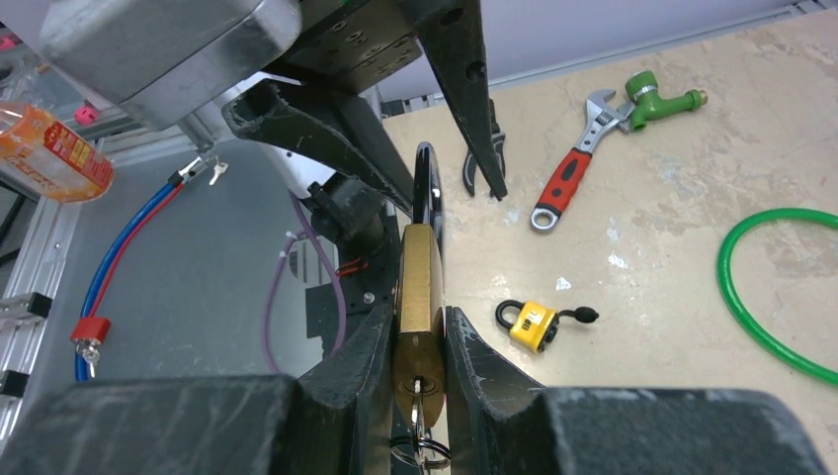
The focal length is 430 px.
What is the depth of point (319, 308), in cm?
52.7
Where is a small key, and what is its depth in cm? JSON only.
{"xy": [219, 168], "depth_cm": 67.1}
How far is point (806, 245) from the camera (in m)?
0.471
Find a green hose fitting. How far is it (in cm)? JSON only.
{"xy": [655, 108], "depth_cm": 57.2}
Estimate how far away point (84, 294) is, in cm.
59.9
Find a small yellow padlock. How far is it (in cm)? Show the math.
Pixel: (534, 329)
Edge pixels: (543, 350), (547, 309)
Apparent span = √((547 - 543)² + (350 - 309)²) = 41 px
True span ≈ 4.3 cm
Distance from the camera = focal length × true span / apparent span = 430 × 4.3 / 41 = 45.1 cm
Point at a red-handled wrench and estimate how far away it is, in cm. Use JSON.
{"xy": [606, 118], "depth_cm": 59.0}
